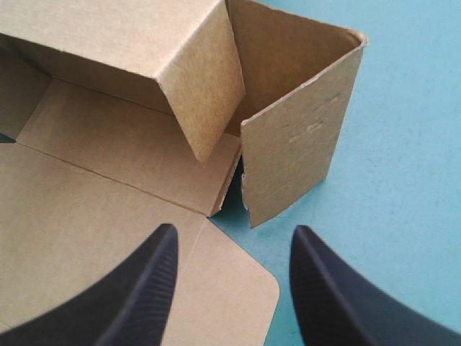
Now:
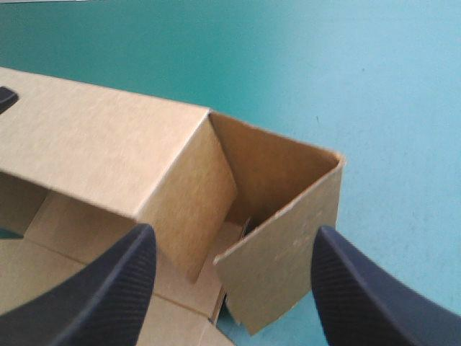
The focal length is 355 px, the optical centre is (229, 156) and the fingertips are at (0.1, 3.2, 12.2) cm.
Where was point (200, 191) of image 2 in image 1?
[213, 76]
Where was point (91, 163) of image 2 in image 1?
[104, 32]
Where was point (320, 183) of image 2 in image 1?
[344, 59]
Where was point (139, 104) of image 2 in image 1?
out of view
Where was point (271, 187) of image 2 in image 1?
[282, 84]
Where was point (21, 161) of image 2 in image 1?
[27, 27]
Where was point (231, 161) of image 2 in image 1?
[242, 56]
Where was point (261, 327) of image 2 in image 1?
[262, 221]
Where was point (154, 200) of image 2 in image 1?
[173, 68]
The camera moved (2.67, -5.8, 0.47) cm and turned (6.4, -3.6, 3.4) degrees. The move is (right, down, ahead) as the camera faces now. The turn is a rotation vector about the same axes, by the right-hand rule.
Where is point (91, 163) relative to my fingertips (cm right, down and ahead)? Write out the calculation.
Same point in image 1: (104, 32)
Lens distortion: small
Corrected for the turn = (104, 32) rotated by (-6.4, 3.6, -3.4) degrees = (126, 83)
Parallax in y = 83 − 163 = -80 px
Pixels from centre = 83 − 156 = -73 px
Depth = (focal length × move down − pixels from centre × move ahead) / parallax = (355 × (-5.8) − (-73) × 0.47) / (-80) = (-2059 − (-34.31)) / (-80) = -2024.69 / (-80) = 25.3 cm
Right of the camera = (x − centre x) × depth / focal length = (91 − 229) × 25.3 / 355 = -9.8 cm
Down from the camera = (y − centre y) × depth / focal length = (163 − 156) × 25.3 / 355 = 0.5 cm
From the fingertips = (right, down, depth) − fingertips = (-9.8, 0.5, 25.3) − (0.1, 3.2, 12.2) = (-9.9, -2.7, 13.1) cm
Between the fingers? no
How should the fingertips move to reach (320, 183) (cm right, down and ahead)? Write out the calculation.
Same point in image 1: (344, 59)
Lens distortion: small
Corrected for the turn = (344, 59) rotated by (-6.4, 3.6, -3.4) degrees = (361, 92)
Parallax in y = 92 − 183 = -91 px
Pixels from centre = 92 − 156 = -64 px
Depth = (focal length × move down − pixels from centre × move ahead) / parallax = (355 × (-5.8) − (-64) × 0.47) / (-91) = (-2059 − (-30.08)) / (-91) = -2028.92 / (-91) = 22.3 cm
Right of the camera = (x − centre x) × depth / focal length = (320 − 229) × 22.3 / 355 = 5.7 cm
Down from the camera = (y − centre y) × depth / focal length = (183 − 156) × 22.3 / 355 = 1.7 cm
From the fingertips = (right, down, depth) − fingertips = (5.7, 1.7, 22.3) − (0.1, 3.2, 12.2) = (5.6, -1.5, 10.1) cm
Between the fingers? no
